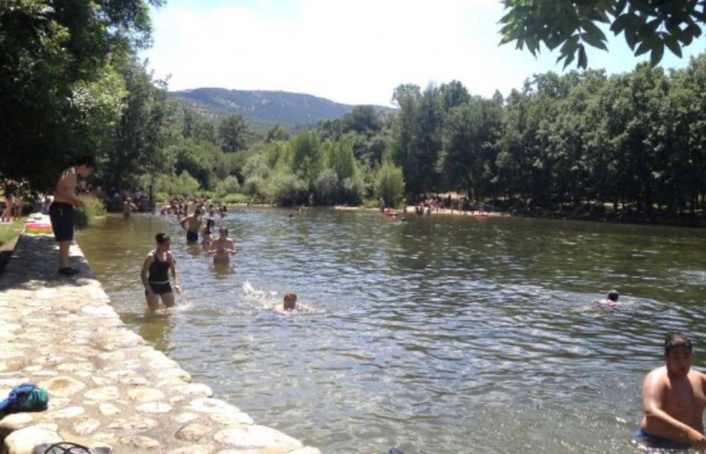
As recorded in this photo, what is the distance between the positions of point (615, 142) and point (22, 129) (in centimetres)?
5489

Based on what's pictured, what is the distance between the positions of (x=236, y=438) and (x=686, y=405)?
189 inches

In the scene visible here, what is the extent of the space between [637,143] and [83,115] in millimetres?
53532

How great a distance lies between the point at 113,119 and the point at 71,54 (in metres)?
5.55

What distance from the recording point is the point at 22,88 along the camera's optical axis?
1179 centimetres

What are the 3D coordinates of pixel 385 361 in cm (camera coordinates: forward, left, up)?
(989, -52, -214)

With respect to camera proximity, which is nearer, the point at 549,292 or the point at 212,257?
the point at 549,292

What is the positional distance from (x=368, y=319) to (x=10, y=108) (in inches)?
323

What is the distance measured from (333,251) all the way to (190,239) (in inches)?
233

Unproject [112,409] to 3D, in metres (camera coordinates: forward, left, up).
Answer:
(5.19, 2.00, -1.52)

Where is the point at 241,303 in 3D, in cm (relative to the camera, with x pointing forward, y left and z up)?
(1402, 251, -172)

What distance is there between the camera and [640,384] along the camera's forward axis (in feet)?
30.3

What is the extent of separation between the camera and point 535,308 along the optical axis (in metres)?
14.9

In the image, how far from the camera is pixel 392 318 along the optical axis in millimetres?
13180

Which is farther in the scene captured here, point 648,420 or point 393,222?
point 393,222

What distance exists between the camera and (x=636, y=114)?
191ft

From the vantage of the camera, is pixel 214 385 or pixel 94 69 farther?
pixel 94 69

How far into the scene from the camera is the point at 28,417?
15.8 ft

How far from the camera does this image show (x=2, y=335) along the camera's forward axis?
23.6 feet

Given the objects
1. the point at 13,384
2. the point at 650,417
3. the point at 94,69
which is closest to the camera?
the point at 13,384

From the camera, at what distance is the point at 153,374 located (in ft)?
20.3

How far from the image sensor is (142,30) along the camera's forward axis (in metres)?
20.7

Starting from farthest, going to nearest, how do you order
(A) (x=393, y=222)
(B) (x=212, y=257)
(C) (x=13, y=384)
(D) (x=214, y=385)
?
(A) (x=393, y=222) > (B) (x=212, y=257) > (D) (x=214, y=385) > (C) (x=13, y=384)
